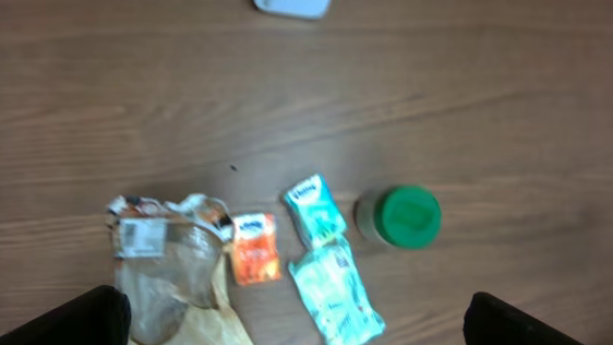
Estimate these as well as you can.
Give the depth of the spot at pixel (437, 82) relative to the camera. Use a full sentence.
The z-distance from the camera to the spot at pixel (437, 82) is 19.2 inches.
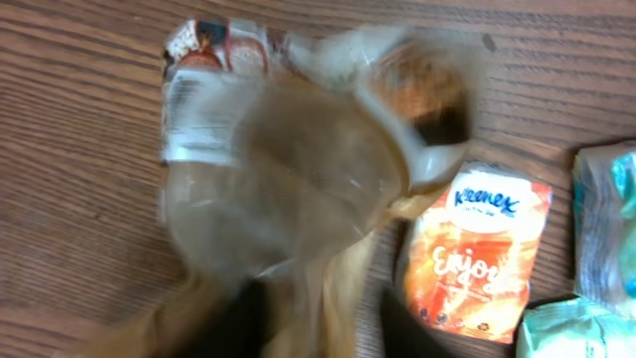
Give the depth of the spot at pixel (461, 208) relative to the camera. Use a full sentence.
The z-distance from the camera to the spot at pixel (461, 208) is 5.3 inches.
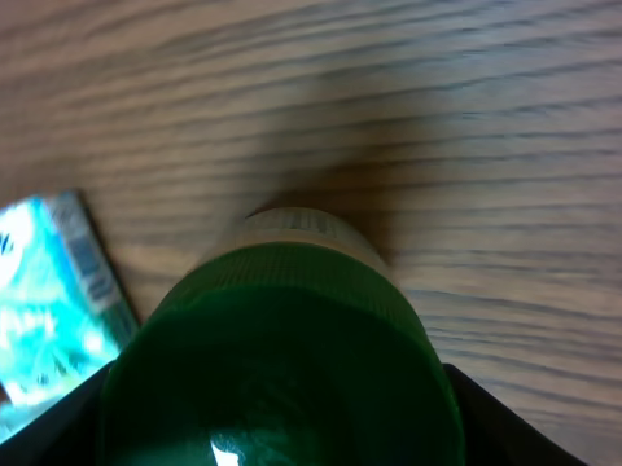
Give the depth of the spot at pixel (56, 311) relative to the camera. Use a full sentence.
The z-distance from the camera to the spot at pixel (56, 311) is 6.0 inches.
